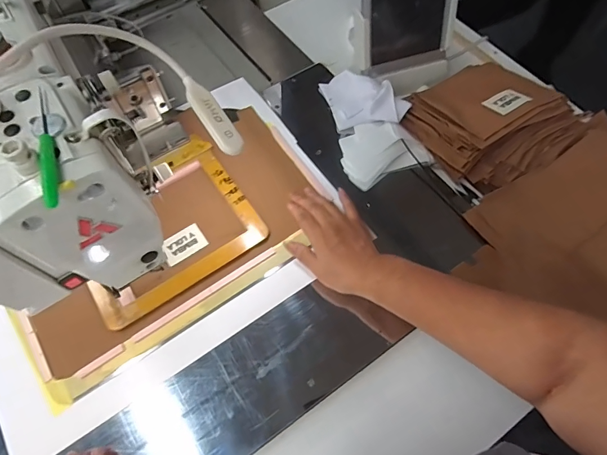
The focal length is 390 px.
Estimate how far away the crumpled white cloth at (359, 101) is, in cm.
63.3
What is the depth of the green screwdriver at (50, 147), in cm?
29.0
